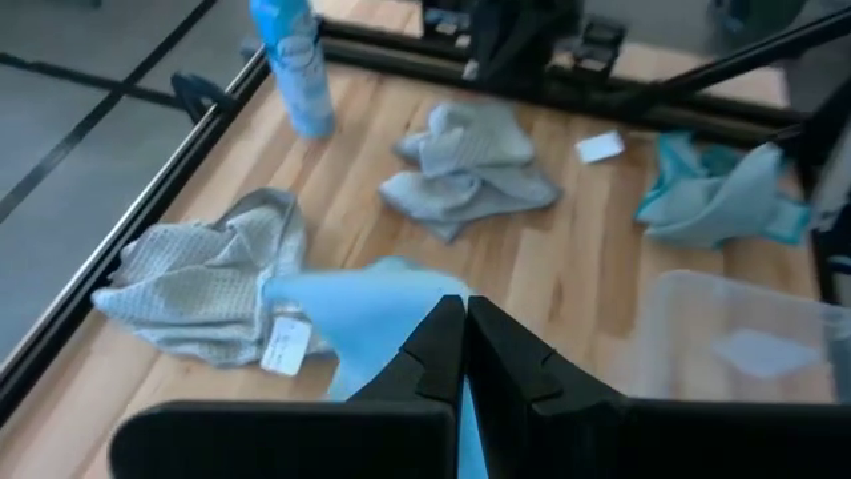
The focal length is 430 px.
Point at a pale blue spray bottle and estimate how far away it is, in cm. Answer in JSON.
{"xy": [311, 113], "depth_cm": 53.6}
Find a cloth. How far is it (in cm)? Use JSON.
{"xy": [476, 180], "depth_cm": 48.3}
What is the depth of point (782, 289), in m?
0.457
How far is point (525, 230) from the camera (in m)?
0.498
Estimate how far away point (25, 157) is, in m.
1.687
